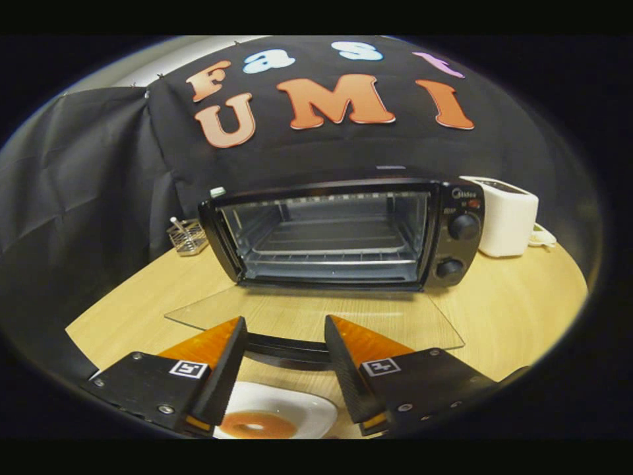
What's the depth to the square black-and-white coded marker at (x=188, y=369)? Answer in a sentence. The square black-and-white coded marker at (x=188, y=369) sits 0.06 m from the camera.
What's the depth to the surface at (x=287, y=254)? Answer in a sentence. The surface at (x=287, y=254) sits 0.36 m from the camera.
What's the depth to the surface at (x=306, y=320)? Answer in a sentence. The surface at (x=306, y=320) sits 0.28 m from the camera.
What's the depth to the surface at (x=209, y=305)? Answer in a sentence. The surface at (x=209, y=305) sits 0.33 m from the camera.
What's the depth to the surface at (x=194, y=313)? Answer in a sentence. The surface at (x=194, y=313) sits 0.31 m from the camera.
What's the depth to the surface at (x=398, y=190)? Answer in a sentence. The surface at (x=398, y=190) sits 0.22 m from the camera.
